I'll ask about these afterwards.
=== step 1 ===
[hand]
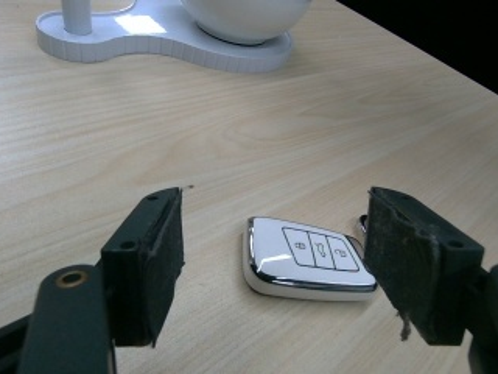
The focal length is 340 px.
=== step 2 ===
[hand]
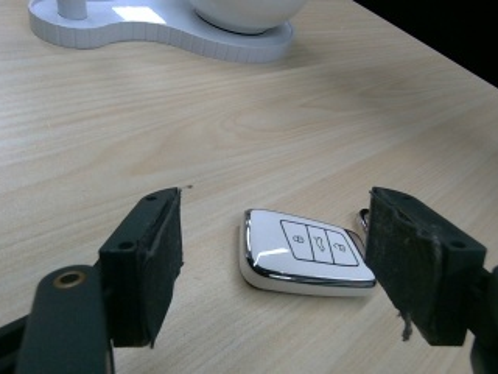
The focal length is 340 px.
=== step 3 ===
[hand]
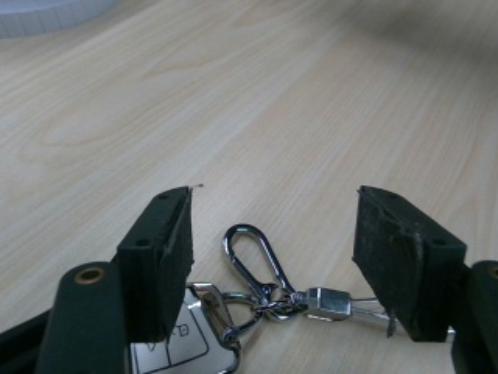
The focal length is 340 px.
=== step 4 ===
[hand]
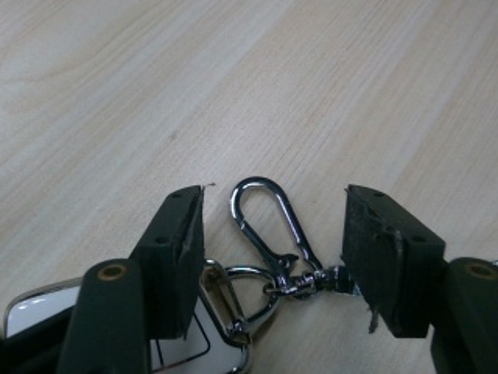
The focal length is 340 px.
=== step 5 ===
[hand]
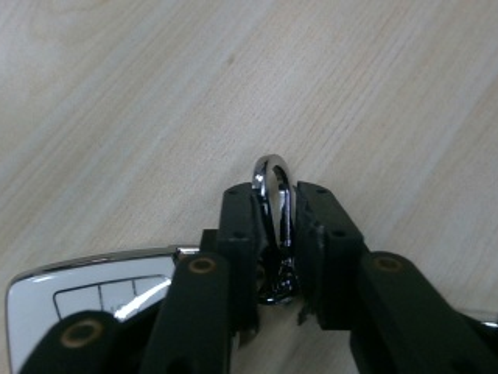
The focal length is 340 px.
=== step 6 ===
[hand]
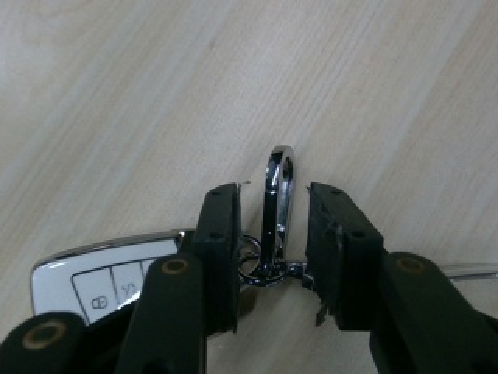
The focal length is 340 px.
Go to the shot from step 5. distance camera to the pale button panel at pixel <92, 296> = 8.4 centimetres
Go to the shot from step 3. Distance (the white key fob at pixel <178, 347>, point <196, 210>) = 6.3 centimetres
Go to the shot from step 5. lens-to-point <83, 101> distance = 12.4 centimetres
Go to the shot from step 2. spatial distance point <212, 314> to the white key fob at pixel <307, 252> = 5.1 centimetres
